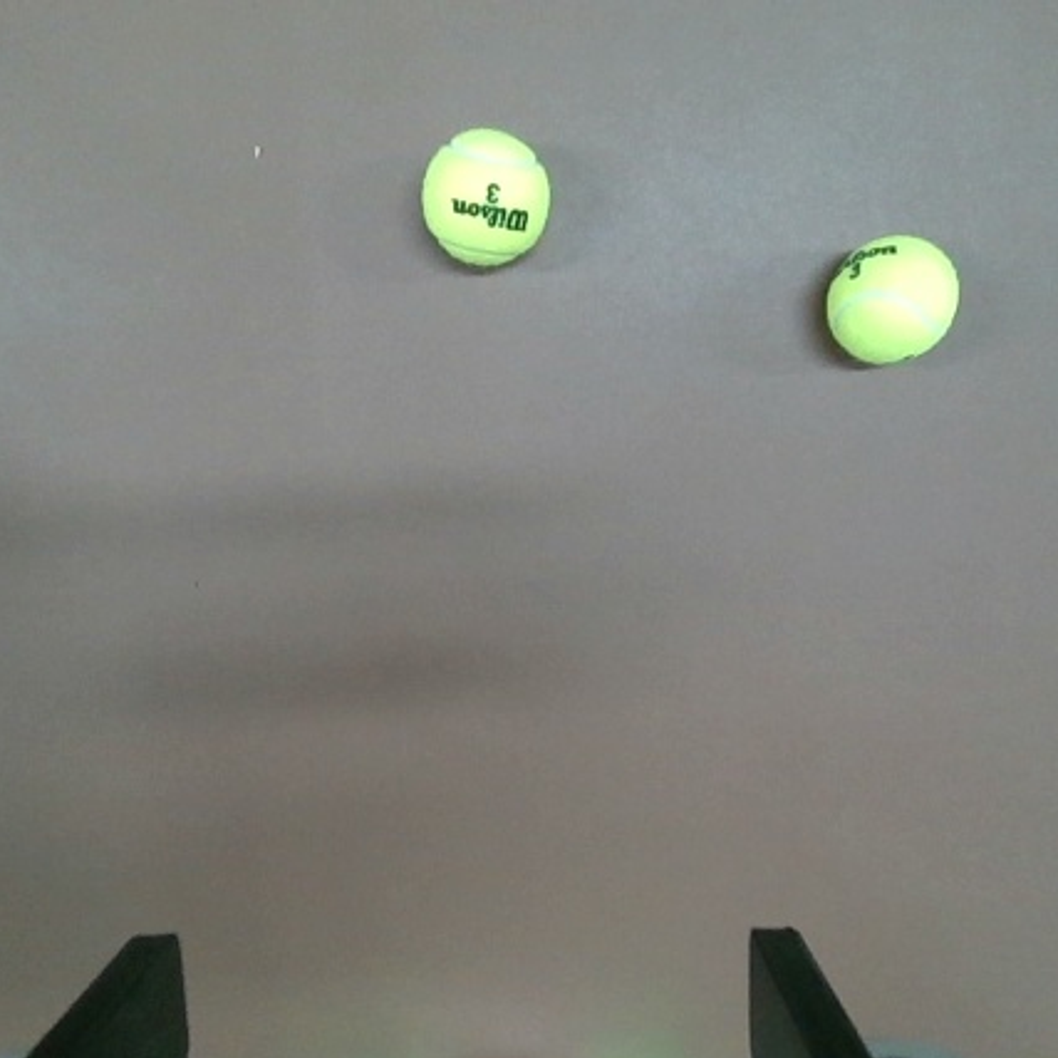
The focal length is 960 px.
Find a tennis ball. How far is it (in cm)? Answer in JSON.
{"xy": [484, 192], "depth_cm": 49.0}
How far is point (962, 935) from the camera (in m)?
0.66
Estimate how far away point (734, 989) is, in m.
0.68
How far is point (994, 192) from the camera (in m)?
0.54
